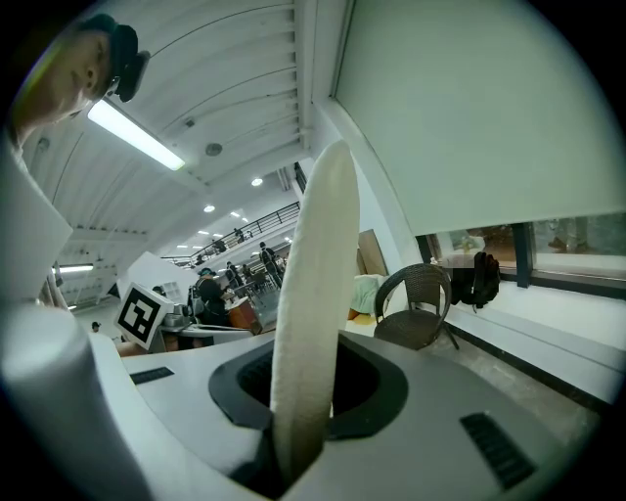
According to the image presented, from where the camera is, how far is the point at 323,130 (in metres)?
1.563

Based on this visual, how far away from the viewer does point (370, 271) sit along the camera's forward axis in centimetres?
219.6

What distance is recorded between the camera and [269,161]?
2.363m

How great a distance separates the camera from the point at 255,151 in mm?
2110

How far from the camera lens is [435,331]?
59.9 cm

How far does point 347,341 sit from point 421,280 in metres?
1.084

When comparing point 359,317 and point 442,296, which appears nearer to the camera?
point 442,296

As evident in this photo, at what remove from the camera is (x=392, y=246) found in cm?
136.2

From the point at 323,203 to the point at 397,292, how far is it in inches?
60.54

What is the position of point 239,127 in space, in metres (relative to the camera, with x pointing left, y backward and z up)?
(0.985, -1.494, 1.735)

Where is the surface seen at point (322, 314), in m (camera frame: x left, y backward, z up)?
(-0.005, -0.076, -0.031)

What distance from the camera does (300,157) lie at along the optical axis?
2.418 m

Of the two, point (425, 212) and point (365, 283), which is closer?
point (425, 212)

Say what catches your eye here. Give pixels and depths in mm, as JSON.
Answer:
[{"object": "cushion", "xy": [314, 293], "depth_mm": 77}]

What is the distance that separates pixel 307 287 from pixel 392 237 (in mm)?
1457

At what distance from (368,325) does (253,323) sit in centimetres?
190.1

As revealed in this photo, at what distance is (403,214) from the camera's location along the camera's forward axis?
129.8 centimetres

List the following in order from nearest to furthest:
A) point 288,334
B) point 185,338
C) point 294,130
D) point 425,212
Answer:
point 288,334
point 185,338
point 425,212
point 294,130
